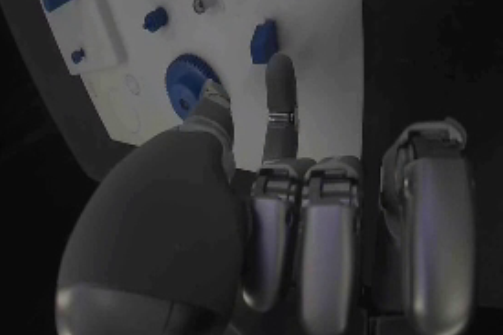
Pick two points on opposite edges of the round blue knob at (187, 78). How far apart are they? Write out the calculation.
Real span ~ 4.3 cm
Edge pixels: (170, 99), (204, 61)
Span in the image = sqrt((204 - 170)**2 + (99 - 61)**2) = 51 px
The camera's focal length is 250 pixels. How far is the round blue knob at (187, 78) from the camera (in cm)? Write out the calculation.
Depth = focal length * real span / span in the image = 250 * 4.3 / 51 = 21.1 cm
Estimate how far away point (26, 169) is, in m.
0.929
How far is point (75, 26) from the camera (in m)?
0.255
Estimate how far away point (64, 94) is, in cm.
43.2
